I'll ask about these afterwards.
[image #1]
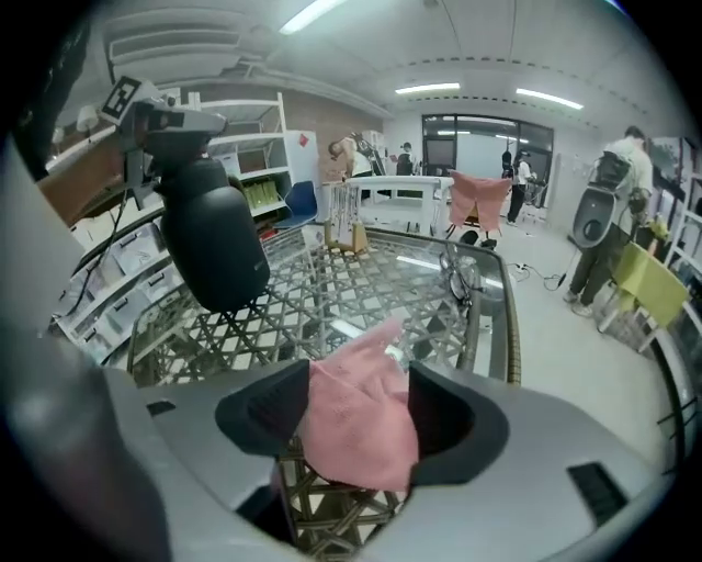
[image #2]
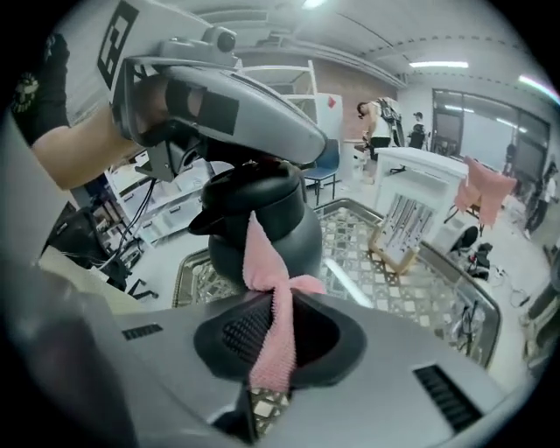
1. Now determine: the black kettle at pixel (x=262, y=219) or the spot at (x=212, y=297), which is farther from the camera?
spot at (x=212, y=297)
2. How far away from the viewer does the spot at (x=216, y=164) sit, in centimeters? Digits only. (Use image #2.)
147.2
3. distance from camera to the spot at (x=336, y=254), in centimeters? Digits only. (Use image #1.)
37.8
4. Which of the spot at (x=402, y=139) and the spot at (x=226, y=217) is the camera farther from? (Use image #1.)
spot at (x=402, y=139)
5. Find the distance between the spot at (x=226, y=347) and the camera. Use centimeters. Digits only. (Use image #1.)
18.3
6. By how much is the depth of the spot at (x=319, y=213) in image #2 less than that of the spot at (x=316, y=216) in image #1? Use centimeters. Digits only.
135.6
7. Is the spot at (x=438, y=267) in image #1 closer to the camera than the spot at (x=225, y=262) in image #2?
No.
